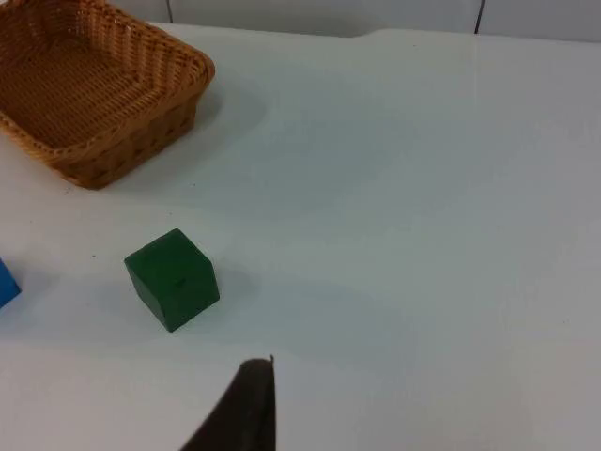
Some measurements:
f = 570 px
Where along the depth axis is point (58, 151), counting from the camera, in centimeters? 48.5 cm
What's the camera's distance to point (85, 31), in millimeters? 682 mm
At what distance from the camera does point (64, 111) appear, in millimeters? 612 mm
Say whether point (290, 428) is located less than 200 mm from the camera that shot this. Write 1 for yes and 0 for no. 0
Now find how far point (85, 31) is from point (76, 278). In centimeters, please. 35.0 cm
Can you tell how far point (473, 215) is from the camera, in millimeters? 519 mm
